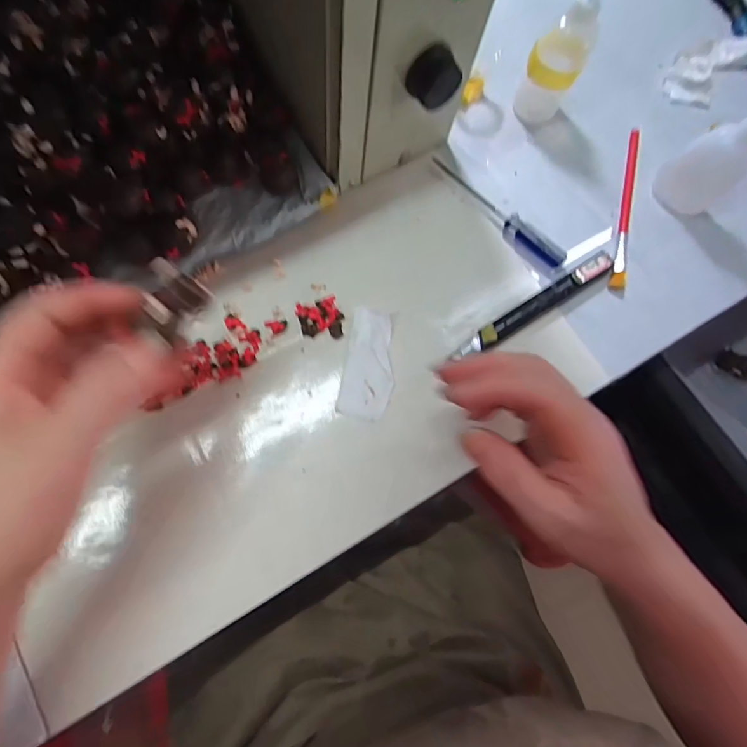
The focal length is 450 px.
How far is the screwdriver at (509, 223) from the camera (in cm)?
33.7
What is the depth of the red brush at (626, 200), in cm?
34.6
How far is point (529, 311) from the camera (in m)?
0.311
